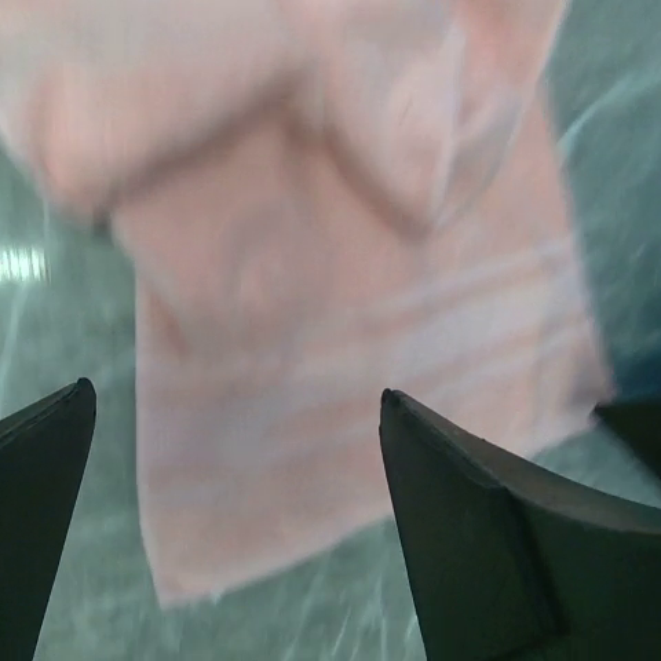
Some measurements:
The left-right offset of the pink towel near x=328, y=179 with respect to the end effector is 46 mm right.
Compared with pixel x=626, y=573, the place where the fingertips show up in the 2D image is higher.
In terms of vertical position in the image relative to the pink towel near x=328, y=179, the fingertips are further down.
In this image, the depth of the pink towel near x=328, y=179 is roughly 319 mm.
